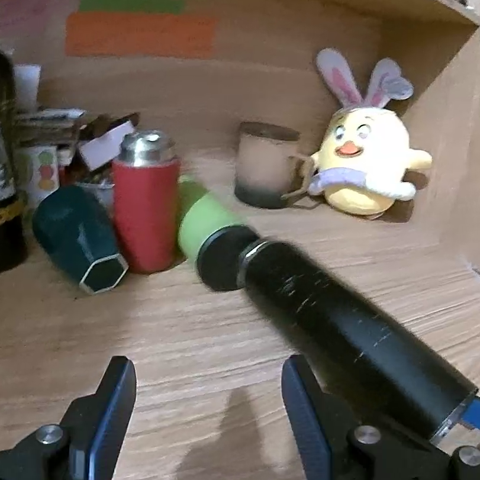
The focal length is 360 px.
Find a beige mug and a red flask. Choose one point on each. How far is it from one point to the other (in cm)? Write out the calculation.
Beige mug: at (265, 172), depth ≈ 50.1 cm
Red flask: at (145, 205), depth ≈ 31.4 cm
Difference in the image plane ≈ 16.0 cm
Depth difference = 50.1 − 31.4 = 18.7 cm
Distance = √(difference in the image plane² + depth difference²) = √(16.0² + 18.7²) = 24.6 cm
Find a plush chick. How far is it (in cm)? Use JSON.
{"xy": [366, 163], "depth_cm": 48.2}
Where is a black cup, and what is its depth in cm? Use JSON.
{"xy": [348, 329], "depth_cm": 21.2}
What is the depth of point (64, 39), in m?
0.385
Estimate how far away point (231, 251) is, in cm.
31.7
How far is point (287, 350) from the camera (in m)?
0.274
